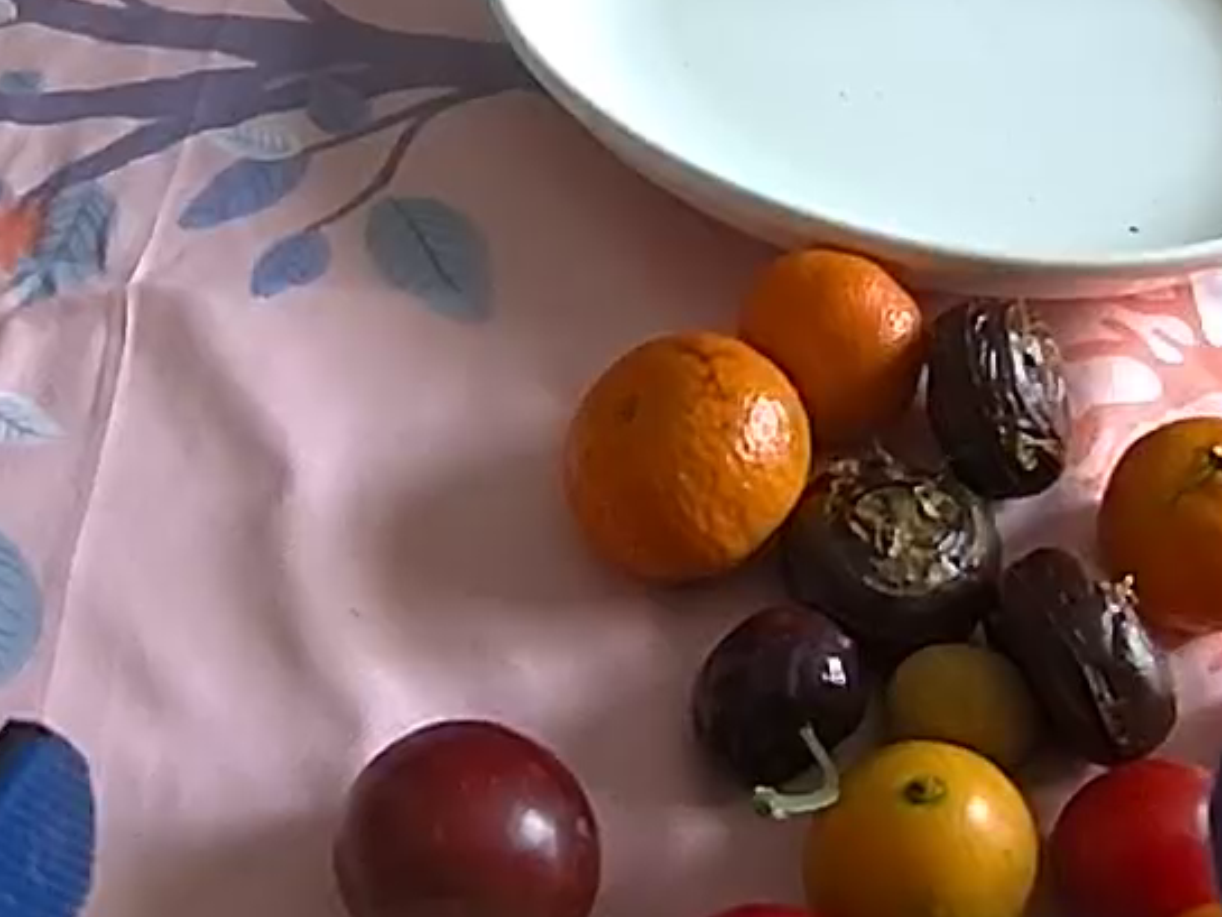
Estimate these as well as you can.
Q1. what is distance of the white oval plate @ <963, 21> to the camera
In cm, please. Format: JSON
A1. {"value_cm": 37.2}

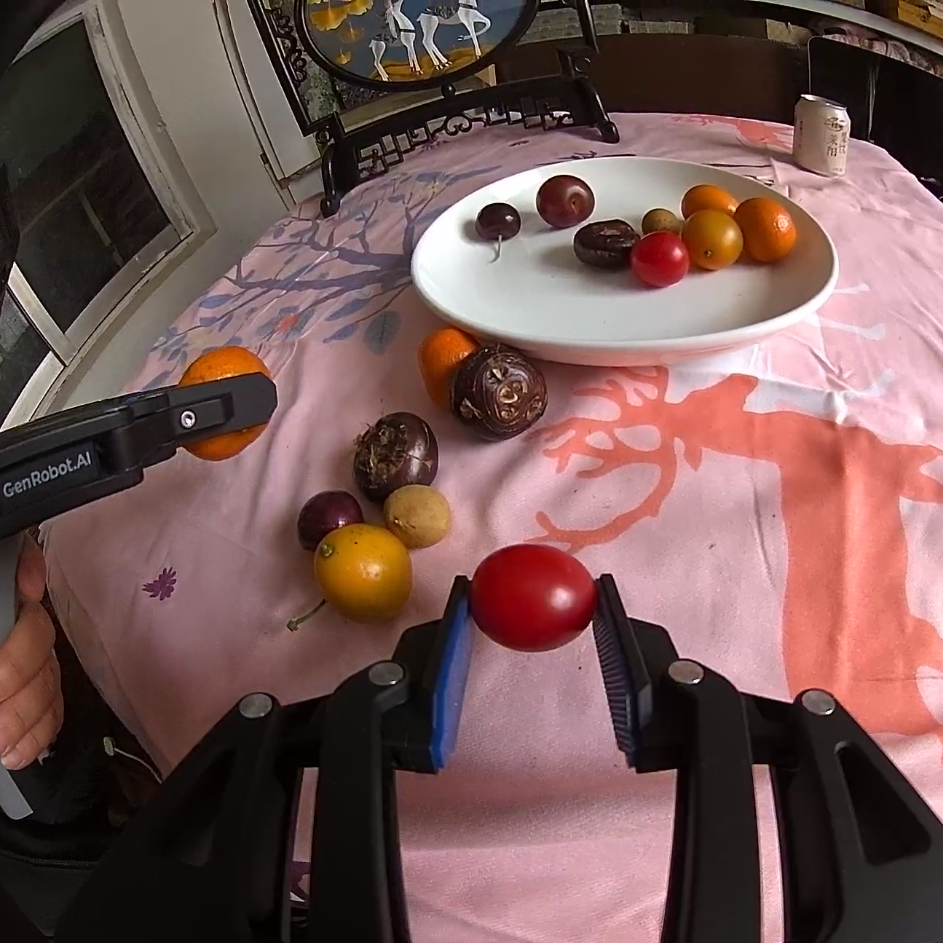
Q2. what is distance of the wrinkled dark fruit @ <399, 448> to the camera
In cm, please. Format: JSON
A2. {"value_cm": 17.6}

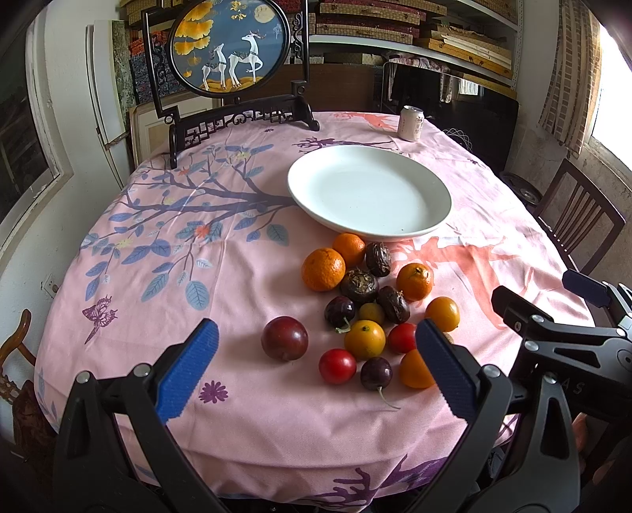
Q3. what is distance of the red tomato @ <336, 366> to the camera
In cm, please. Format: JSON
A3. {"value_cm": 17.4}

